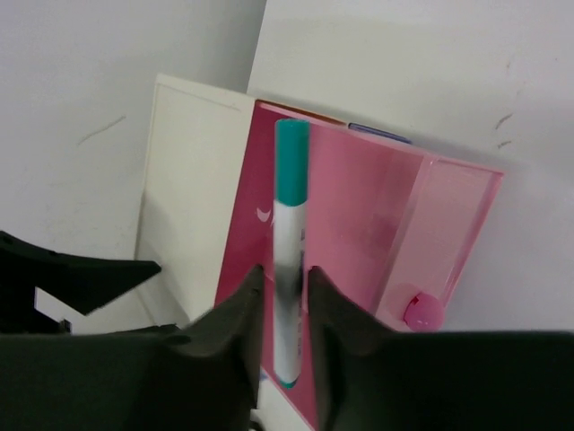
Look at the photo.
Input: remaining end effector advance to the green-capped white marker seen at column 291, row 132? Round it.
Output: 2cm
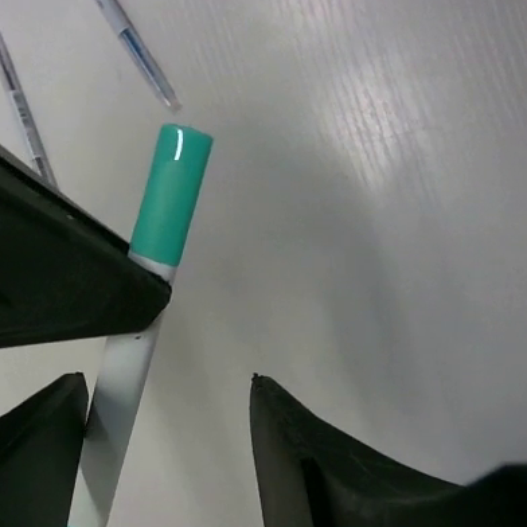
Input: remaining end effector advance to the blue pen seen at column 116, row 18? Round it.
Output: 26cm
